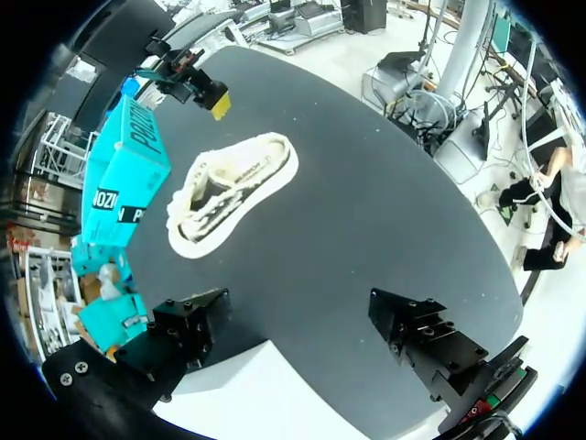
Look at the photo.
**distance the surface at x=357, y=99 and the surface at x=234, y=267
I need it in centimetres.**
About 36.7 centimeters

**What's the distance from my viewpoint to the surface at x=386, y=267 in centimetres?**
About 24.5 centimeters

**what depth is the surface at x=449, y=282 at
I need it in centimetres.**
About 21.7 centimeters

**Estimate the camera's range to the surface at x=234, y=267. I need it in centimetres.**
About 29.9 centimeters

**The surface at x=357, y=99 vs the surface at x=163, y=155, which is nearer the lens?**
The surface at x=357, y=99

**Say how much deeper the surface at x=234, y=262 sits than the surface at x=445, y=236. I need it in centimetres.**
About 7.2 centimeters

